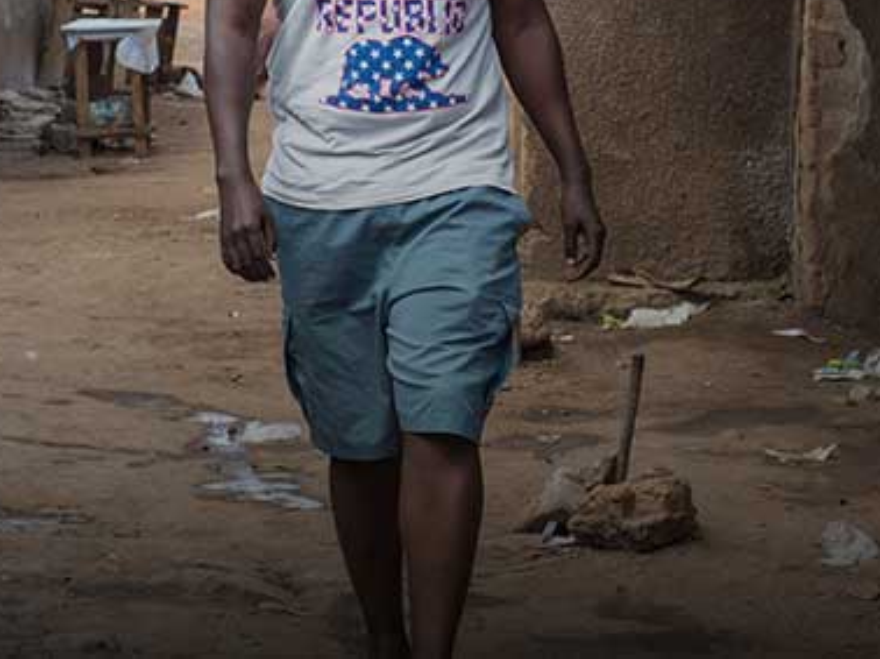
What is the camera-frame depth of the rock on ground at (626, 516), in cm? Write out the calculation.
Edge pixels: (567, 533), (694, 500)
Physical span parallel to the image plane: about 30.3 cm
Span in pixels = sqrt((694 - 567)^2 + (533 - 500)^2) = 131 px
Focal length: about 2720 px
Distance from the camera = focal length * physical span / span in pixels = 2720 * 30.3 / 131 = 629.1 cm
